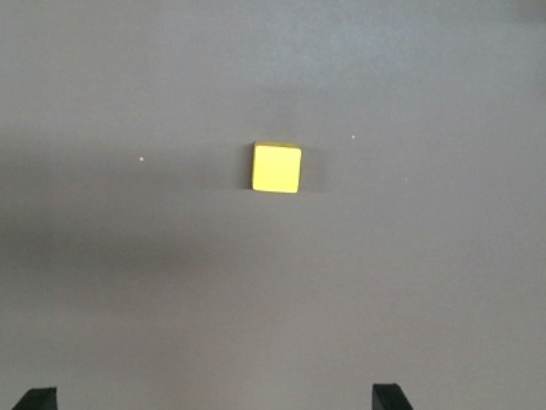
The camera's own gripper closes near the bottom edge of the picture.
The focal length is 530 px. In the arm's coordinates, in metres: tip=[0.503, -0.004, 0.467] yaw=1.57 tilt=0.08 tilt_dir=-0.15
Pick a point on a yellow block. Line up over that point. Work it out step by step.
Yellow block: at (277, 161)
Spot straight below the gripper: (242, 174)
Offset right in the picture ≈ 0.039 m
Offset up in the picture ≈ 0.020 m
Picture right, in the arm's axes = (cos(yaw), sin(yaw)) = (cos(1.57), sin(1.57)) = (0.001, 1.000)
Picture up, in the arm's axes = (-sin(yaw), cos(yaw)) = (-1.000, 0.001)
Move = offset right · picture right + offset up · picture up = 0.039 · (0.001, 1.000) + 0.020 · (-1.000, 0.001) = (-0.020, 0.039) m
Goal = tip + move = (0.503, -0.004) + (-0.020, 0.039) = (0.483, 0.035) m
Distance to move = √((-0.020)² + 0.039²) = 0.044 m
Already lined up (within 0.02 m)? 0.044 ≥ 0.02, so no
